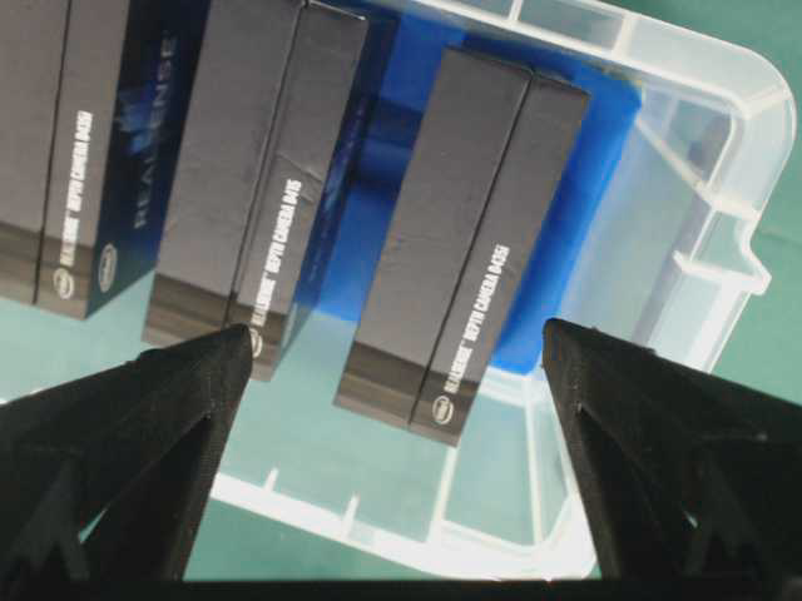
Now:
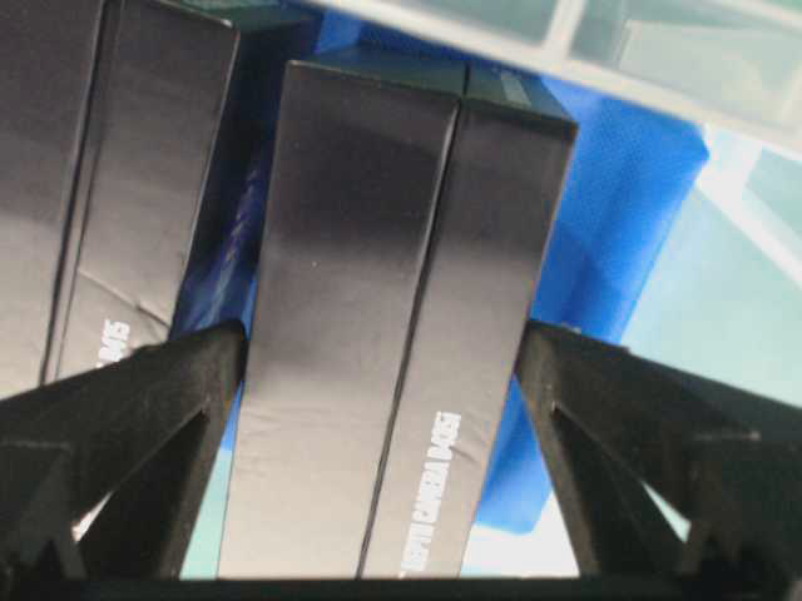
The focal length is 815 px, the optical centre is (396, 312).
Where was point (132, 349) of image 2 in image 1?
[301, 197]
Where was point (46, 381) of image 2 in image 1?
[253, 215]
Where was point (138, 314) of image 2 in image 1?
[306, 177]
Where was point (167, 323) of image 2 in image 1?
[322, 181]
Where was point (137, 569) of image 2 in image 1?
on the gripper
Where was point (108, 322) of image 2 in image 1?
[289, 181]
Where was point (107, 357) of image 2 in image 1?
[287, 201]
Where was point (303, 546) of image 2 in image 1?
[391, 311]
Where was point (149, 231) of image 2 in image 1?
[315, 128]
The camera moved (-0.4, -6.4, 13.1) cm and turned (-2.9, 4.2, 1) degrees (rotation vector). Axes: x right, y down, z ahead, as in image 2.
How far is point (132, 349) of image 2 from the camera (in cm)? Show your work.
Same point in image 1: (301, 197)
Lens distortion: small
With the camera's turn undone = (301, 197) rotated by (2.9, -4.2, -1) degrees = (236, 155)
Shift in y = 155 - 349 = -194 px
Pixels from centre = 155 - 312 = -157 px
Depth = (focal length · move down - pixels from centre · move ahead) / shift = (815 · (-6.4) - (-157) · 13.1) / (-194) = (-5216 - (-2056.7)) / (-194) = -3159.3 / (-194) = 16.3 cm
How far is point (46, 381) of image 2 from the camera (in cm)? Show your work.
Same point in image 1: (253, 215)
Lens distortion: small
With the camera's turn undone = (253, 215) rotated by (2.9, -4.2, -1) degrees = (187, 174)
Shift in y = 174 - 381 = -207 px
Pixels from centre = 174 - 312 = -138 px
Depth = (focal length · move down - pixels from centre · move ahead) / shift = (815 · (-6.4) - (-138) · 13.1) / (-207) = (-5216 - (-1807.8)) / (-207) = -3408.2 / (-207) = 16.5 cm
